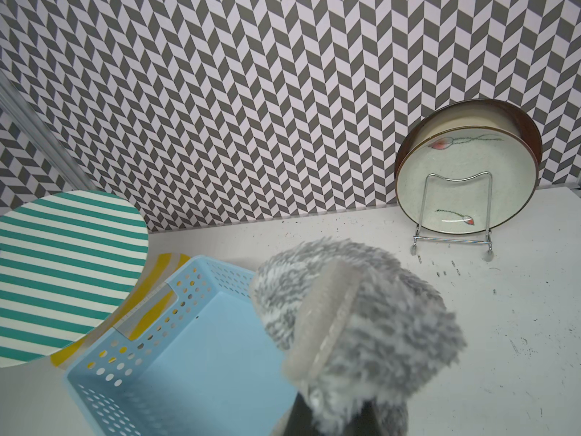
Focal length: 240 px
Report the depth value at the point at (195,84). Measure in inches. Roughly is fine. 19 inches.
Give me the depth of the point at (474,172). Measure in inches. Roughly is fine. 12 inches.
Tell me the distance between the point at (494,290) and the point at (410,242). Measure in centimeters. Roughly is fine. 14 centimeters.
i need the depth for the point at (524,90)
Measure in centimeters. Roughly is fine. 38 centimeters.
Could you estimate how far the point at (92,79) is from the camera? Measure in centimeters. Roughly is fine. 54 centimeters.
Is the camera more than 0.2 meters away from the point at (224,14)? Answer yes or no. Yes.
